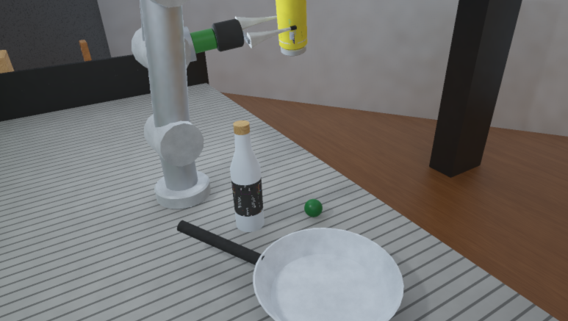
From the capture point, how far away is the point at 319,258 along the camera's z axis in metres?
0.70

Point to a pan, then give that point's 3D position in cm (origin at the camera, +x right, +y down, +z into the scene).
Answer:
(320, 281), at (6.2, 21.0, 65.3)

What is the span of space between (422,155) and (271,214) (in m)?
1.98

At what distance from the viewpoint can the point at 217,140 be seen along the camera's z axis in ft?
3.88

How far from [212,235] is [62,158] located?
69.0 cm

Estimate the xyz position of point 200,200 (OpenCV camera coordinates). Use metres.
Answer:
(-0.193, 0.094, 0.876)

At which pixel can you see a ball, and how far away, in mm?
(313, 208), 798 mm

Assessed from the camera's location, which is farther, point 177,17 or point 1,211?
point 1,211

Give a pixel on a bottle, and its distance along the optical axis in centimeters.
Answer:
(246, 181), 72.6 centimeters

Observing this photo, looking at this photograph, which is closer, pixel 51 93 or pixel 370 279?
pixel 370 279

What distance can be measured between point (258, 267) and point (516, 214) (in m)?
1.82

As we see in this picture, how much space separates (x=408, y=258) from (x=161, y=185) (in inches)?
22.35

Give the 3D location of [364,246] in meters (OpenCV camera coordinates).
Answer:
(0.146, 0.156, 0.687)

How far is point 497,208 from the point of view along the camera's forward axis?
2016 mm

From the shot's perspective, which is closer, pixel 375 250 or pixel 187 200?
pixel 375 250

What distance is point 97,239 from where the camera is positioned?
77.6cm

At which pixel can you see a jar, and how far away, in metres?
[290, 17], 0.872 metres

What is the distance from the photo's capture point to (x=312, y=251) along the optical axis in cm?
71.3

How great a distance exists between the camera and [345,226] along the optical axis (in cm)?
79.1

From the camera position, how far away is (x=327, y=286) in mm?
644

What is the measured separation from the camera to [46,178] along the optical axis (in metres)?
1.00
